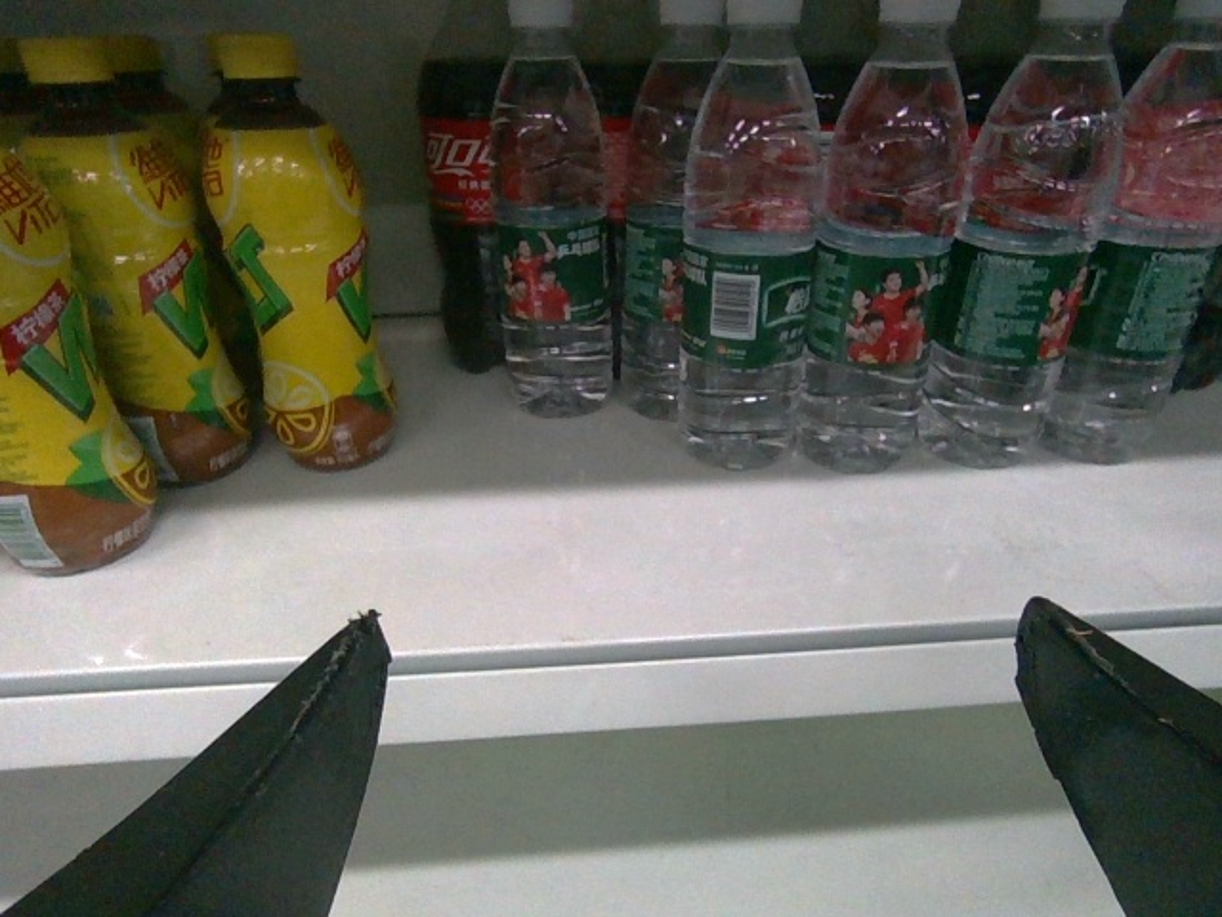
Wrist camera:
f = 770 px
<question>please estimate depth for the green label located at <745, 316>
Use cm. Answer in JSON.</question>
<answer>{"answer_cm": 35.5}</answer>
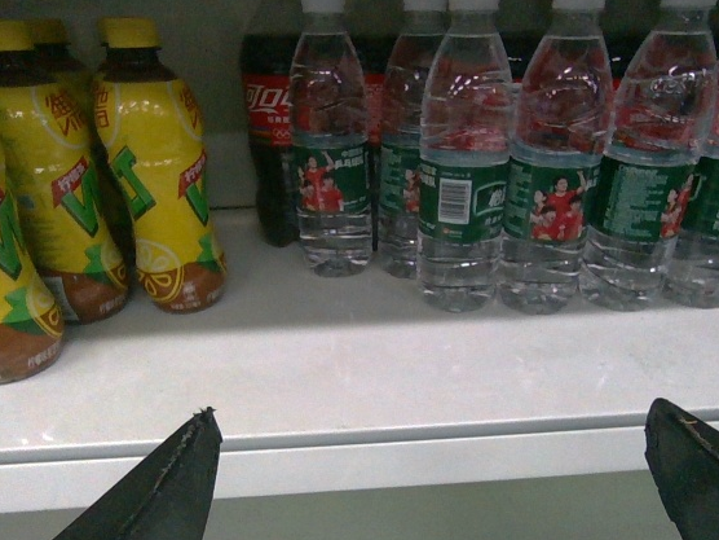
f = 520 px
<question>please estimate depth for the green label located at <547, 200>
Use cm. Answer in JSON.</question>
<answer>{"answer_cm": 34.9}</answer>
